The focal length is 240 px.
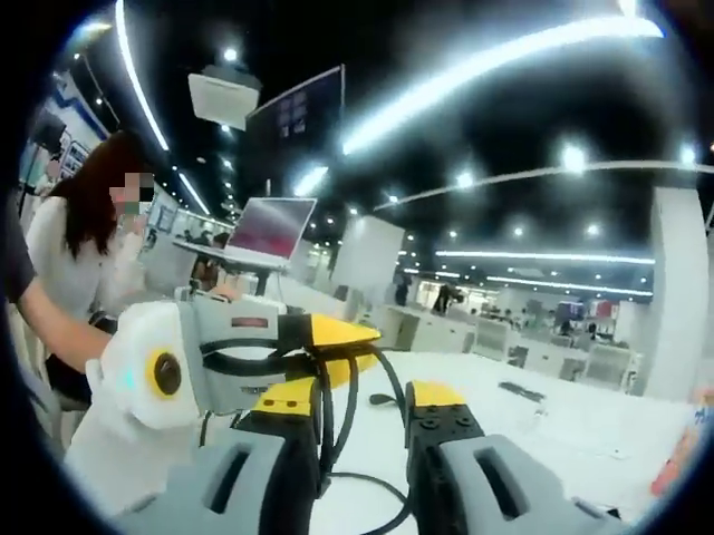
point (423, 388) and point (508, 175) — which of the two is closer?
point (423, 388)

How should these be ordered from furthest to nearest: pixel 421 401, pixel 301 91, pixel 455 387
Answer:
pixel 301 91
pixel 455 387
pixel 421 401

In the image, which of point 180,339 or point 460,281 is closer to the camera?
point 180,339

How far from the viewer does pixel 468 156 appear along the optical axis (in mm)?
2691

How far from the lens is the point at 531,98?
1.421 m

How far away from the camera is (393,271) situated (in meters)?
4.692

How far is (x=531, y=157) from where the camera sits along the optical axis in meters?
2.178

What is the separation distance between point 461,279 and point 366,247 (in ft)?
7.036

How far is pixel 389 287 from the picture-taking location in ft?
15.140

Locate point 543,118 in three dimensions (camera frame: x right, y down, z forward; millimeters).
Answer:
(1777, -1542, 1562)

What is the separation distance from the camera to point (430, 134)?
2.545m

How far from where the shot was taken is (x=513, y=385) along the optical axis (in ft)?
1.737

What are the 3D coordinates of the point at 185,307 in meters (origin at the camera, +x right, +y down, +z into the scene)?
(-0.114, 0.024, 0.111)

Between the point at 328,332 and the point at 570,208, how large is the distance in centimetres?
411.5

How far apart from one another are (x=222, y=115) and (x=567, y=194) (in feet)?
15.558

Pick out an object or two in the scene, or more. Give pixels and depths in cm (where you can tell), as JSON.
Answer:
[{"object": "projector", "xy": [223, 95], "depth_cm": 164.7}, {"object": "person", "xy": [78, 256]}]

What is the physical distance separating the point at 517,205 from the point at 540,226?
2.466 ft

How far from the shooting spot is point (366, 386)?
40.6 centimetres
